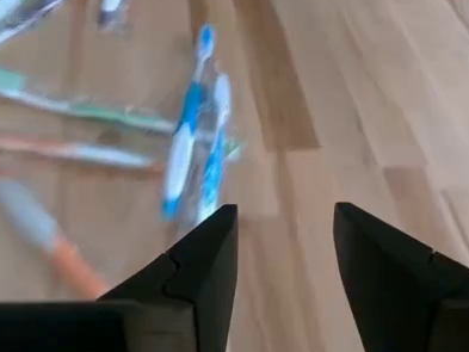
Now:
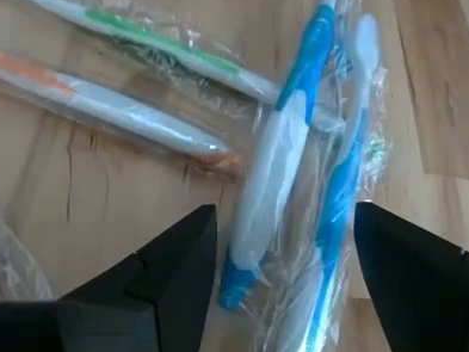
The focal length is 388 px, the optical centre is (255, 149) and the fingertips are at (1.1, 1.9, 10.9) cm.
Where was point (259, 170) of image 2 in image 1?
[171, 163]
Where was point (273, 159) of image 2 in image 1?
[178, 157]
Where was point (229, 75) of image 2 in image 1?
[150, 124]
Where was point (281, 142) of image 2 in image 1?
[181, 148]
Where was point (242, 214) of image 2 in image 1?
[165, 184]
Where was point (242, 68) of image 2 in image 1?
[157, 118]
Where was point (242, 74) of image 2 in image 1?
[157, 121]
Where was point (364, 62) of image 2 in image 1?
[220, 102]
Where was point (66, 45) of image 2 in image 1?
[62, 126]
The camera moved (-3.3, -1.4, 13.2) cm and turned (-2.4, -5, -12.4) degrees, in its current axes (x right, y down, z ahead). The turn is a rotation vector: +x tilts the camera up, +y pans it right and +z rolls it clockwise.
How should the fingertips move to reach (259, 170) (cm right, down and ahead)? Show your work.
Match in image 1: (171, 163)
Lens distortion: small
Without the rotation = (171, 163) rotated by (2.4, 5, 12.4) degrees = (206, 132)
Parallax in x = 206 - 259 = -53 px
Pixels from centre = 206 - 255 = -49 px
Depth = (focal length × move right - pixels from centre × move ahead) / parallax = (388 × (-3.3) - (-49) × 13.2) / (-53) = (-1280.4 - (-646.8)) / (-53) = -633.6 / (-53) = 12.0 cm
Right of the camera = (x - centre x) × depth / focal length = (259 - 255) × 12.0 / 388 = 0.1 cm
Down from the camera = (y - centre y) × depth / focal length = (170 - 149) × 12.0 / 388 = 0.6 cm
From the fingertips = (right, down, depth) - fingertips = (0.1, 0.6, 12.0) - (1.1, 1.9, 10.9) = (-1.0, -1.3, 1.1) cm
Is that point where the fingertips would close? maybe
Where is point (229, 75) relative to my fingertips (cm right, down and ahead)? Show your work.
Match in image 1: (150, 124)
Lens distortion: small
Without the rotation = (150, 124) rotated by (2.4, 5, 12.4) degrees = (194, 90)
Parallax in x = 194 - 229 = -35 px
Pixels from centre = 194 - 255 = -61 px
Depth = (focal length × move right - pixels from centre × move ahead) / parallax = (388 × (-3.3) - (-61) × 13.2) / (-35) = (-1280.4 - (-805.2)) / (-35) = -475.2 / (-35) = 13.6 cm
Right of the camera = (x - centre x) × depth / focal length = (229 - 255) × 13.6 / 388 = -0.9 cm
Down from the camera = (y - centre y) × depth / focal length = (75 - 149) × 13.6 / 388 = -2.6 cm
From the fingertips = (right, down, depth) - fingertips = (-0.9, -2.6, 13.6) - (1.1, 1.9, 10.9) = (-2.0, -4.5, 2.7) cm
Is that point where the fingertips would close? no
